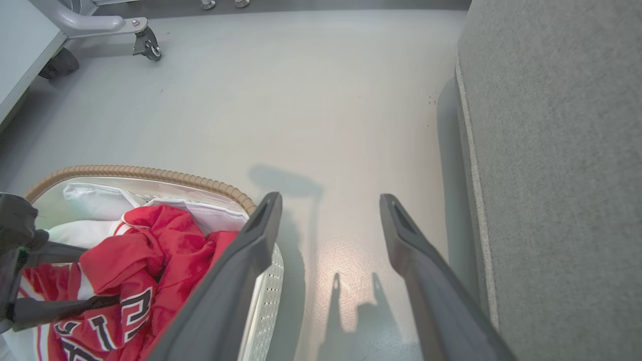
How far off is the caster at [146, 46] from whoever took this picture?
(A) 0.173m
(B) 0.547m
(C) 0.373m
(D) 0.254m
B
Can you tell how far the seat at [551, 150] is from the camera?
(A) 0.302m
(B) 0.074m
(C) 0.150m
C
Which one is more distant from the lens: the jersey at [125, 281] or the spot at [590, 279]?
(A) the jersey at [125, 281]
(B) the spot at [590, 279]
A
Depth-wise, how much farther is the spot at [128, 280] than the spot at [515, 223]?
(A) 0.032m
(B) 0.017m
A
